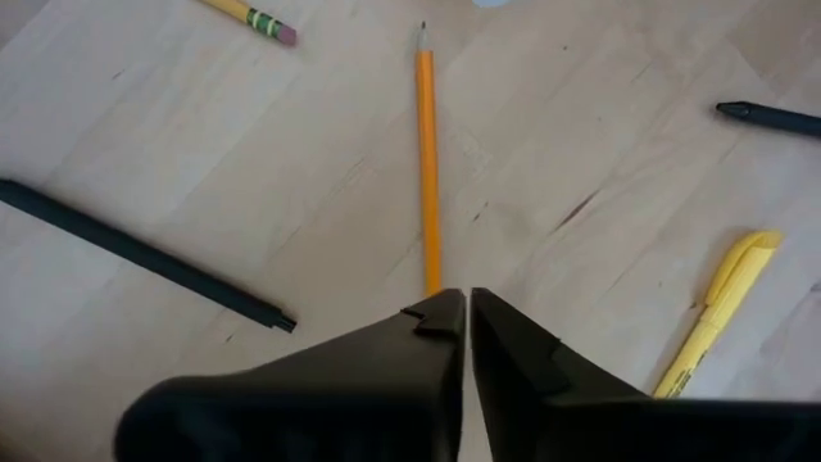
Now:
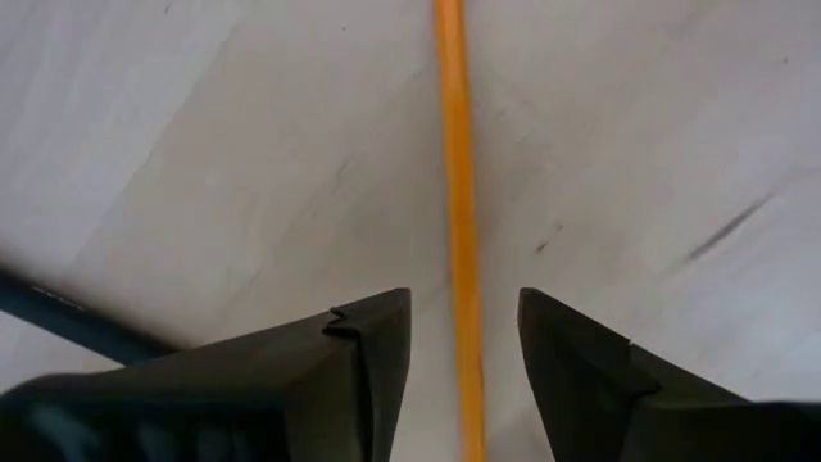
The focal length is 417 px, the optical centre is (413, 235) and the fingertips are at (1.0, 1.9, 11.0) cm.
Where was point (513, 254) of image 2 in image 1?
[460, 222]
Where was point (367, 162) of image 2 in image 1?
[371, 162]
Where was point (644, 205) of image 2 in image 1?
[535, 192]
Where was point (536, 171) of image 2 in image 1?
[474, 170]
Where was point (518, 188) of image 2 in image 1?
[463, 180]
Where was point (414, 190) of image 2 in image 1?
[400, 181]
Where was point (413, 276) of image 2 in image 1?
[395, 234]
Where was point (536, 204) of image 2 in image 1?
[473, 190]
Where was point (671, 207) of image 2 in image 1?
[550, 193]
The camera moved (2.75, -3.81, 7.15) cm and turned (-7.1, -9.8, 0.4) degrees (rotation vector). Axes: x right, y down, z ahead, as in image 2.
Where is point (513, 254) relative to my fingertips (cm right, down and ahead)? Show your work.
Same point in image 1: (460, 222)
Lens distortion: small
With the camera's turn undone = (460, 222) rotated by (7.1, 9.8, -0.4) degrees = (535, 168)
Shift in y = 168 − 254 = -86 px
Pixels from centre = 168 − 235 = -67 px
Depth = (focal length × move down − pixels from centre × move ahead) ÷ shift = (417 × (-3.81) − (-67) × 7.15) ÷ (-86) = (-1588.77 − (-479.05)) ÷ (-86) = -1109.72 ÷ (-86) = 12.9 cm
Right of the camera = (x − centre x) × depth ÷ focal length = (513 − 413) × 12.9 ÷ 417 = 3.1 cm
Down from the camera = (y − centre y) × depth ÷ focal length = (254 − 235) × 12.9 ÷ 417 = 0.6 cm
Offset = (right, down, depth) − fingertips = (3.1, 0.6, 12.9) − (1.0, 1.9, 11.0) = (2.1, -1.3, 1.9) cm
Between the fingers? no
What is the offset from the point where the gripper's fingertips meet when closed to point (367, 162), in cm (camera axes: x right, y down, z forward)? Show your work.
Same point in image 1: (371, 162)
Lens distortion: small
With the camera's turn undone = (371, 162) rotated by (7.1, 9.8, -0.4) degrees = (442, 107)
Shift in x = 442 − 367 = 75 px
Pixels from centre = 442 − 413 = 29 px
Depth = (focal length × move right − pixels from centre × move ahead) ÷ shift = (417 × 2.75 − 29 × 7.15) ÷ 75 = (1146.75 − 207.35) ÷ 75 = 939.4 ÷ 75 = 12.5 cm
Right of the camera = (x − centre x) × depth ÷ focal length = (367 − 413) × 12.5 ÷ 417 = -1.4 cm
Down from the camera = (y − centre y) × depth ÷ focal length = (162 − 235) × 12.5 ÷ 417 = -2.2 cm
Offset = (right, down, depth) − fingertips = (-1.4, -2.2, 12.5) − (1.0, 1.9, 11.0) = (-2.4, -4.1, 1.5) cm
Between the fingers? no
